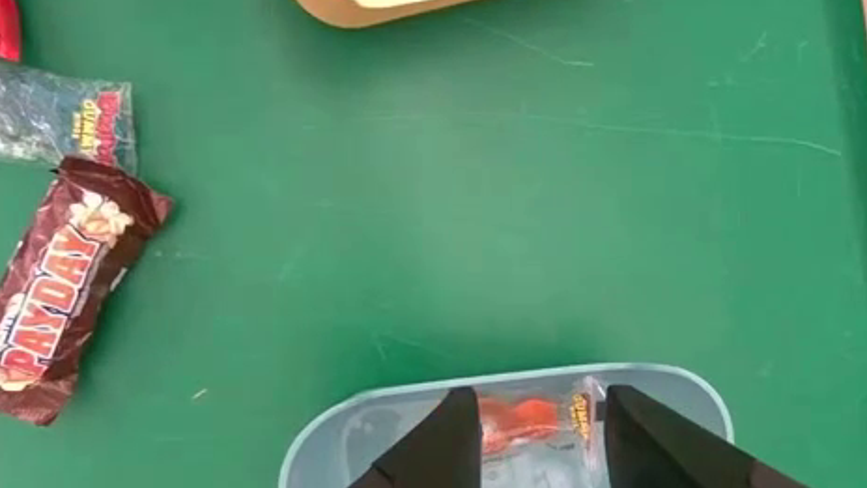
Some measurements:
Give the horizontal offset in the image from the fingertips to the brown PayDay bar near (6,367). Answer: Left 6.9 inches.
How far ahead of the fingertips, along the approach axis, is the brown PayDay bar? Answer: 3.7 inches.
